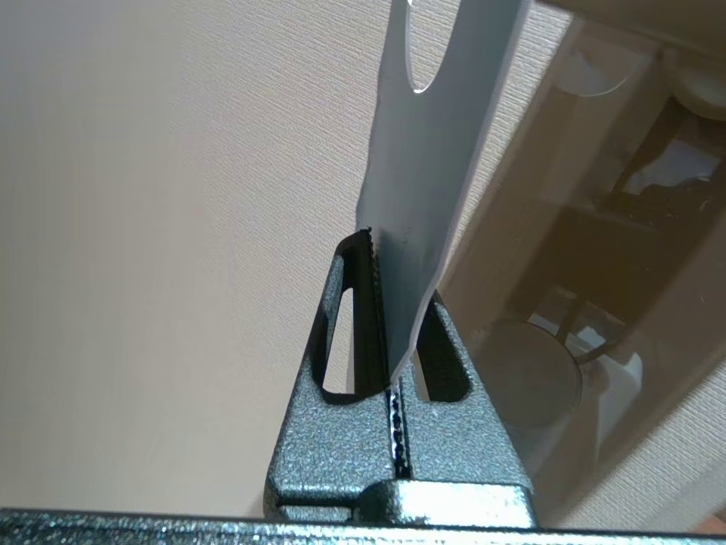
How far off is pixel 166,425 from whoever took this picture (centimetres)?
32.5 cm.
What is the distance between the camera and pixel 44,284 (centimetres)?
38.8 cm.
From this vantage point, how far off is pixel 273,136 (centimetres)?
20.3 cm.
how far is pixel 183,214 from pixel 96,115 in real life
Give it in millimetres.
92 mm.
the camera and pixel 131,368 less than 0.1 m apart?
No.
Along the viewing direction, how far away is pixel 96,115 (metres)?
0.278 m.
